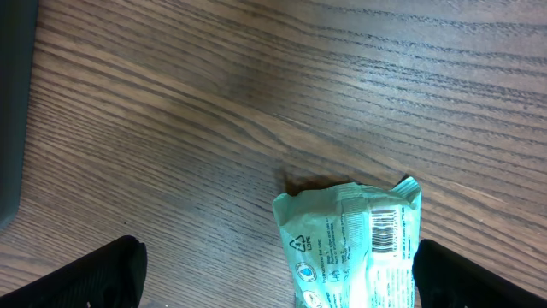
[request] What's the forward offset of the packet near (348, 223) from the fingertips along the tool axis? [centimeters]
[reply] 5.0
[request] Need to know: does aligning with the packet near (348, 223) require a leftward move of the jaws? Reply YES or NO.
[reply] NO
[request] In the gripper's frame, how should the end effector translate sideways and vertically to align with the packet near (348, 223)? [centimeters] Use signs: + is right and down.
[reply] [4.1, 2.9]
